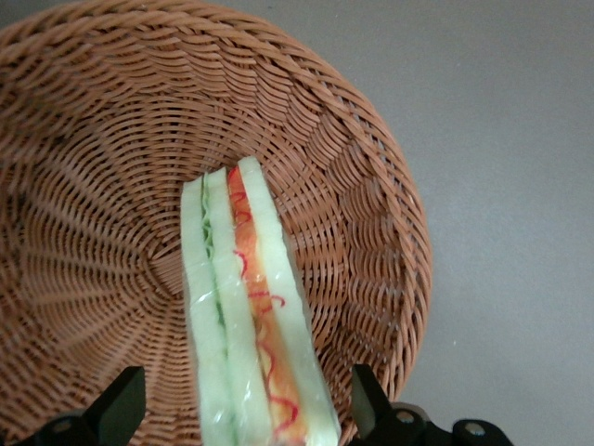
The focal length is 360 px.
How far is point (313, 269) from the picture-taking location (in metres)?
0.226

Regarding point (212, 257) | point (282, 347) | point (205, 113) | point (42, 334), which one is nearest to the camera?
point (282, 347)

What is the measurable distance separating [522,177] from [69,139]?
0.947 ft

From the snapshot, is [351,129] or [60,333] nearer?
[351,129]

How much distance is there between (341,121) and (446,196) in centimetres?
10.2

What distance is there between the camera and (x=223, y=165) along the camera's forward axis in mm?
215

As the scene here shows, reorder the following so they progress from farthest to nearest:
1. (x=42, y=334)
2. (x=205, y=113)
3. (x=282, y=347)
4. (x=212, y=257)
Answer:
(x=42, y=334), (x=205, y=113), (x=212, y=257), (x=282, y=347)

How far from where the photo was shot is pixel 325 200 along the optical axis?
0.221 metres

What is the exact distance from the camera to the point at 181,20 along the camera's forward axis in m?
0.167

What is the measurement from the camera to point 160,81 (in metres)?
0.203

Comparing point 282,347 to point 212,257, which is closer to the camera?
point 282,347

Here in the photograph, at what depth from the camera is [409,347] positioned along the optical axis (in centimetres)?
19.7

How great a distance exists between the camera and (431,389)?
265 millimetres

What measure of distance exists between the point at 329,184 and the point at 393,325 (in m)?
0.090

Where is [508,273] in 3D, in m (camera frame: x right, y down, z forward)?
(0.146, 0.032, 0.250)

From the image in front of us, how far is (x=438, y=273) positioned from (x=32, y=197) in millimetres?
268

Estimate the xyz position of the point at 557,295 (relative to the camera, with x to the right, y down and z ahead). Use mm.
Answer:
(183, 48, 253)

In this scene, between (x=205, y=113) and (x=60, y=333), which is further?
(x=60, y=333)

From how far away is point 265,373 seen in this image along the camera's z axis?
0.140m

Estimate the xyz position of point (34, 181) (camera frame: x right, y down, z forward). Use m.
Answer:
(-0.162, -0.028, 0.219)

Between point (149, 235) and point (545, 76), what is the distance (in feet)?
0.880

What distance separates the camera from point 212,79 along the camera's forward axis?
0.648 ft

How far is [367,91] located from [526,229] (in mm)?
143
